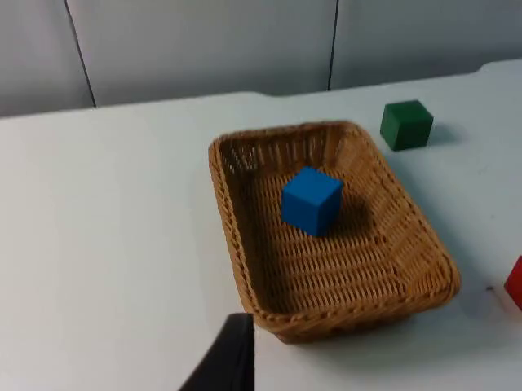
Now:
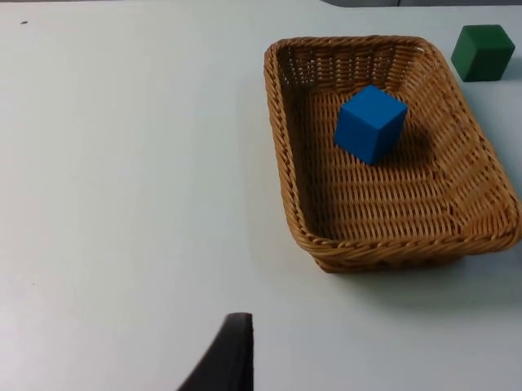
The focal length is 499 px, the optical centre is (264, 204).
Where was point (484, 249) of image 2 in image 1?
[425, 306]
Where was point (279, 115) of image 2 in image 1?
[226, 202]
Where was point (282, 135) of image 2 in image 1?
[230, 221]
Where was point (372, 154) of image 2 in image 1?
[316, 227]
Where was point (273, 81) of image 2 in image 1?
[218, 172]
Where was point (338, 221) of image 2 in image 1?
[292, 294]
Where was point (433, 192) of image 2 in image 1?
[377, 256]
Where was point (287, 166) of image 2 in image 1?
[237, 250]
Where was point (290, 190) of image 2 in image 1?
[242, 271]
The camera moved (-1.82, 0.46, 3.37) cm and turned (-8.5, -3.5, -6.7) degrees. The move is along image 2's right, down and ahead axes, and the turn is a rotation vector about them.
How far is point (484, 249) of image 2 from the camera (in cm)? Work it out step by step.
In image 1: (425, 306)
Lens distortion: small
With the camera's turn undone = (425, 306) rotated by (8.5, 3.5, 6.7) degrees = (447, 252)
Parallax in x = 447 - 484 = -37 px
Pixels from centre = 447 - 264 = 183 px
Depth = (focal length · move right - pixels from centre · move ahead) / parallax = (499 · (-1.82) - 183 · 3.37) / (-37) = (-908.18 - 616.71) / (-37) = -1524.89 / (-37) = 41.2 cm
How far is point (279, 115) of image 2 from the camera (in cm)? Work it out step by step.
In image 1: (226, 202)
Lens distortion: small
With the camera's turn undone = (226, 202) rotated by (8.5, 3.5, 6.7) degrees = (261, 125)
Parallax in x = 261 - 279 = -18 px
Pixels from centre = 261 - 264 = -3 px
Depth = (focal length · move right - pixels from centre · move ahead) / parallax = (499 · (-1.82) - (-3) · 3.37) / (-18) = (-908.18 - (-10.11)) / (-18) = -898.07 / (-18) = 49.9 cm
